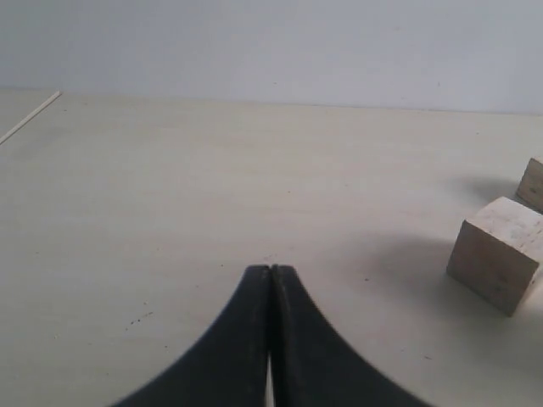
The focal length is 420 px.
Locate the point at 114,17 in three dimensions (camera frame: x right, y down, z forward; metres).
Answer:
(-0.231, -0.249, 0.626)

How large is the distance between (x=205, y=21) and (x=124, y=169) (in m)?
0.260

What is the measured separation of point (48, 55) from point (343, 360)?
0.739 meters

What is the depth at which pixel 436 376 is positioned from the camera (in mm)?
282

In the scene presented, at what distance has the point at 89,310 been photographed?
332mm

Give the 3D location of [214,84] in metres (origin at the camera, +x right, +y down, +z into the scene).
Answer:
(-0.089, -0.160, 0.665)

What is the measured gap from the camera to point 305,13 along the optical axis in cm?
59.6

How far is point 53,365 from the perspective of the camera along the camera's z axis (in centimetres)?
29.2

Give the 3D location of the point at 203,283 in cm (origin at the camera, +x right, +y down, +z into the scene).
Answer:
(-5.6, 8.4, 35.4)

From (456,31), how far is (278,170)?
33.2 centimetres

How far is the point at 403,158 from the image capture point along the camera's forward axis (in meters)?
0.525

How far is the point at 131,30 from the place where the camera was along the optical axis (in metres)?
0.633

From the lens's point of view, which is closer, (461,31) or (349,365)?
(349,365)

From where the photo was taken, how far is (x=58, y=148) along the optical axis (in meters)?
0.543

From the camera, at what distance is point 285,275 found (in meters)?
0.109

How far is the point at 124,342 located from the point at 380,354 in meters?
0.184

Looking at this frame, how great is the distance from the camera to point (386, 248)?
38.7cm

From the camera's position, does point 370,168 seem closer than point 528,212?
No

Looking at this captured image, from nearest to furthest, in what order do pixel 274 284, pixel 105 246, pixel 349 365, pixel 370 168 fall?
pixel 349 365 < pixel 274 284 < pixel 105 246 < pixel 370 168

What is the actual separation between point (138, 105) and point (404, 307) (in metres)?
0.502

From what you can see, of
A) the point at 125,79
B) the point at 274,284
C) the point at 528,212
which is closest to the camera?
the point at 274,284

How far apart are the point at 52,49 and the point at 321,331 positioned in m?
0.723

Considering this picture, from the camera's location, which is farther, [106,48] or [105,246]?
[106,48]
